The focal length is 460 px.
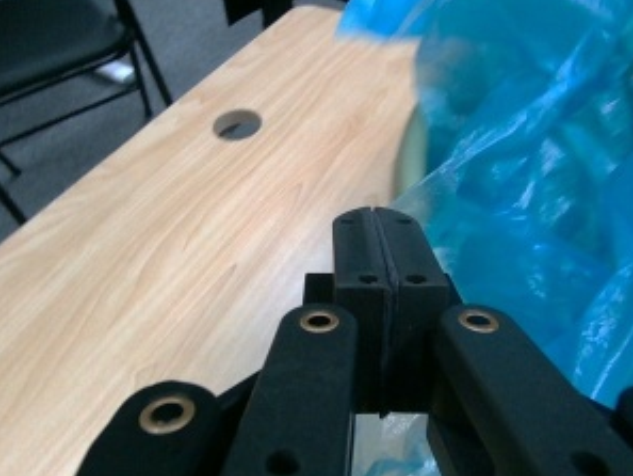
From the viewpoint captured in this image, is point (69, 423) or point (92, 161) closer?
point (69, 423)

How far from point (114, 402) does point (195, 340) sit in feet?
0.206

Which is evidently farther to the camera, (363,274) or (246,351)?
(246,351)

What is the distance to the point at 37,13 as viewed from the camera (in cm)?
102.4

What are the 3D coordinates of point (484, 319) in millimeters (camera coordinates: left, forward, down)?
(-28, 76, 13)

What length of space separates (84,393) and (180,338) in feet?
0.226

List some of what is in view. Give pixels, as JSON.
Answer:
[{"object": "thin blue film", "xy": [604, 191]}]

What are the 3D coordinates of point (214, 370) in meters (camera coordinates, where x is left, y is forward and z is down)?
(0.068, 0.313, 0.089)

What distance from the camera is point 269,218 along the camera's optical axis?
391 mm

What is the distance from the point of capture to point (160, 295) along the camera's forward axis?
0.353 m

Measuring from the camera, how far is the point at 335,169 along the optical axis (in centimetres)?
42.2

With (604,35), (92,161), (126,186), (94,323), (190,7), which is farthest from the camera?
(190,7)

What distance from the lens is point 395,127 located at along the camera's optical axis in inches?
17.82

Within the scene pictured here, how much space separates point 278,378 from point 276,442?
1.1 cm

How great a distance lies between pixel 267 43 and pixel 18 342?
41.7cm

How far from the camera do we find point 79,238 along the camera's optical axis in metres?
0.395

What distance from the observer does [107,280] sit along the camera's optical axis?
0.365m

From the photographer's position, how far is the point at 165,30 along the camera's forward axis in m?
1.843
